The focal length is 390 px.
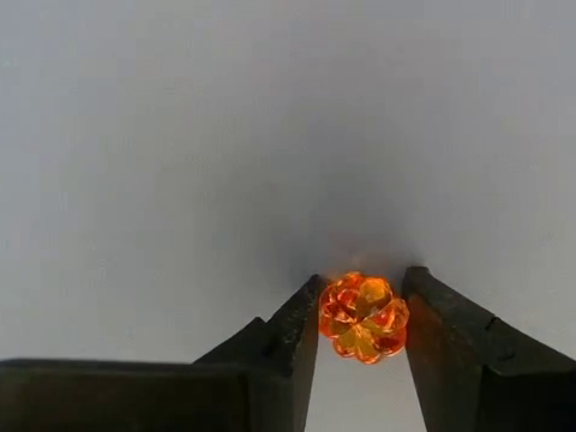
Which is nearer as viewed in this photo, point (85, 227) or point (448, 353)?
point (448, 353)

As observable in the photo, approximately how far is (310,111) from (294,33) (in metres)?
0.017

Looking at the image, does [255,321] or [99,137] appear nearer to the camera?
[255,321]

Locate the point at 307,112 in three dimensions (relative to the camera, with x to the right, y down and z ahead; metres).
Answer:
(0.005, -0.024, 0.091)

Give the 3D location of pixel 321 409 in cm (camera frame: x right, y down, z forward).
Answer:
(1.1, 6.2, 12.2)

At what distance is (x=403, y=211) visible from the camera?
0.099 metres

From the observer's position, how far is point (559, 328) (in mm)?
112

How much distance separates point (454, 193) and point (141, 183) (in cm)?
7.9

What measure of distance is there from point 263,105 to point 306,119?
11 mm

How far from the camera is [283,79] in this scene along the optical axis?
0.089m

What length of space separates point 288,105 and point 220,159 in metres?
0.021

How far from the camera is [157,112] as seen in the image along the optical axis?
3.61 inches

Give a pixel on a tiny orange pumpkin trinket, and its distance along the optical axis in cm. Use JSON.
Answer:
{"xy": [365, 317], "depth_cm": 9.7}

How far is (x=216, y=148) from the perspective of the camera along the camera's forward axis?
94 mm

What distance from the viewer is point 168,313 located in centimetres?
11.0

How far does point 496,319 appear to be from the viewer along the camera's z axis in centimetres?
7.0

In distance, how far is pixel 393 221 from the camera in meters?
0.100

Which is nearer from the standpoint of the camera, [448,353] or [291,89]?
[448,353]
